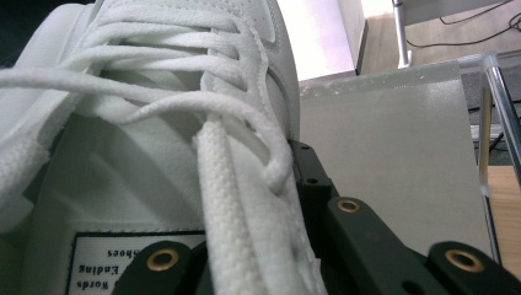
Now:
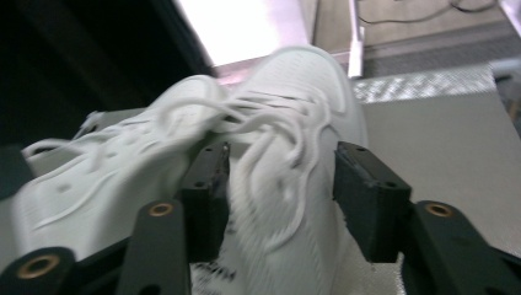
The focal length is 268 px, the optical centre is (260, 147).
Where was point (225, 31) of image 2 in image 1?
hidden
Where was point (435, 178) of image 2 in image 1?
[401, 133]
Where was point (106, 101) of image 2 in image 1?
hidden
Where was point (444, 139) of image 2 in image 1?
[414, 109]
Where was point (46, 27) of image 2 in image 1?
hidden
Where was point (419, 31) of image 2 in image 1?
[472, 53]
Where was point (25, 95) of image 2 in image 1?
hidden
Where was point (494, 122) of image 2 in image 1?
[452, 97]
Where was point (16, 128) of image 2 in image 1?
hidden
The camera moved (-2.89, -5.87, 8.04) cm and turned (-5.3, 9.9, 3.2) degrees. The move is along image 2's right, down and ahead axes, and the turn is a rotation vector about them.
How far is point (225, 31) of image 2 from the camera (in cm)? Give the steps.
Match in image 1: hidden, so can't triangulate
Estimated depth: about 174.0 cm
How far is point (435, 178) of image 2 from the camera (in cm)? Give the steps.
Match in image 1: (401, 133)
Lens distortion: small
With the camera's turn undone = (401, 133) rotated by (5.3, -9.9, -3.2) degrees = (346, 104)
Parallax in x = 346 - 435 = -89 px
Pixels from centre = 346 - 260 = 86 px
Depth = (focal length * move right - pixels from centre * move ahead) / parallax = (268 * (-2.89) - 86 * 8.04) / (-89) = (-774.52 - 691.44) / (-89) = -1465.96 / (-89) = 16.5 cm
